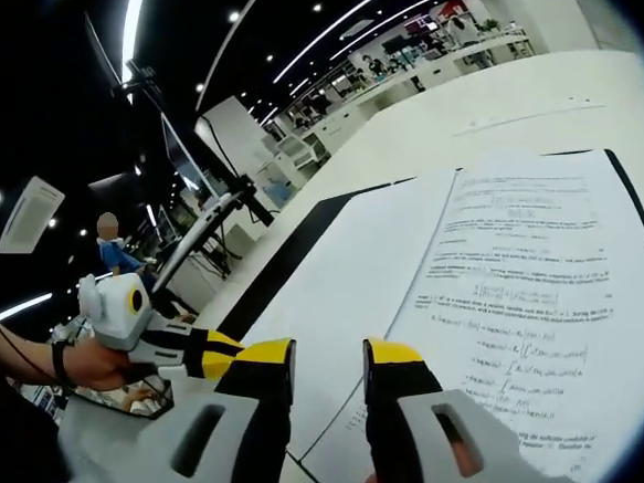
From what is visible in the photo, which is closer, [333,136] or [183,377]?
[183,377]

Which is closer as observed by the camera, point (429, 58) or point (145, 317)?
point (145, 317)

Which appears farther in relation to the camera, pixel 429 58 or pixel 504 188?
pixel 429 58

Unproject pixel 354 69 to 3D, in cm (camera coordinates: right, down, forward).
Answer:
(75.8, -414.0, 447.0)

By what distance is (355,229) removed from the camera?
0.29 m

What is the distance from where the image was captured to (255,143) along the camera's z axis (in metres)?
4.15

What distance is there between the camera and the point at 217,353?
210 millimetres

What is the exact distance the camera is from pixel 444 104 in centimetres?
45.6

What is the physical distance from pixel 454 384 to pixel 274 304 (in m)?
0.23

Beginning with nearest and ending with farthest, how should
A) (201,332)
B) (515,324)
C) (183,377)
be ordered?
1. (515,324)
2. (183,377)
3. (201,332)

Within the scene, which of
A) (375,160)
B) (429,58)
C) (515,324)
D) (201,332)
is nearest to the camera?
(515,324)

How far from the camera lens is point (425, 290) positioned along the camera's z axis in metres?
0.15

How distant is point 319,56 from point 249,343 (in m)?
6.14

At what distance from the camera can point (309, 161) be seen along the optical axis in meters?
3.08

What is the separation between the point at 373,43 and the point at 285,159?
13.792 ft

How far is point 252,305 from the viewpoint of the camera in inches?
12.67

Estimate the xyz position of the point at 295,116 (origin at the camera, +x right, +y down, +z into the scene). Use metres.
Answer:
(-0.608, -2.838, 4.763)

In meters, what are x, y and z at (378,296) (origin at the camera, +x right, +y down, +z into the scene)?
(0.044, 0.043, 0.177)

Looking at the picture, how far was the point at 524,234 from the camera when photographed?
11.6 cm

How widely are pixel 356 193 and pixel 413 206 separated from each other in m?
0.15

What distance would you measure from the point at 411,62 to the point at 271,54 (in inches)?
121.73

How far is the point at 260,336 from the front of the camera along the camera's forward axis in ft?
0.80

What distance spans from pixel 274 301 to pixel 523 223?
0.905 feet
